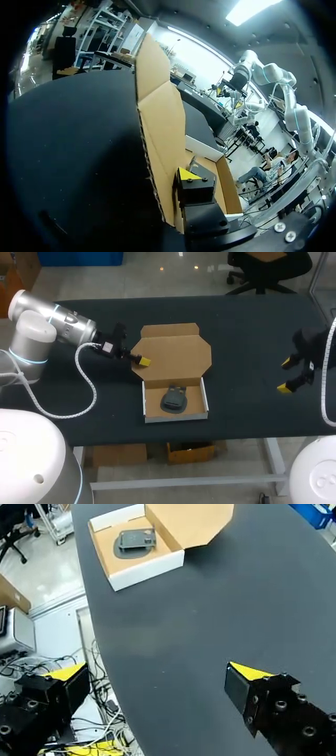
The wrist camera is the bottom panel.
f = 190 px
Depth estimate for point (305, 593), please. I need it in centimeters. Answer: The camera is 32.0 cm from point (305, 593).
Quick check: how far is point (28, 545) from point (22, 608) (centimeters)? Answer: About 94.6 cm apart.
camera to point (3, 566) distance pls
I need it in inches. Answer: Roughly 52.7 in from the viewpoint.
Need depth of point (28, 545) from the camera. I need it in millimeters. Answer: I'd say 1421 mm.
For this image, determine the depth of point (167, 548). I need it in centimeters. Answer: Close to 35.9 cm.
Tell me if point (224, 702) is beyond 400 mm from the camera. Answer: no
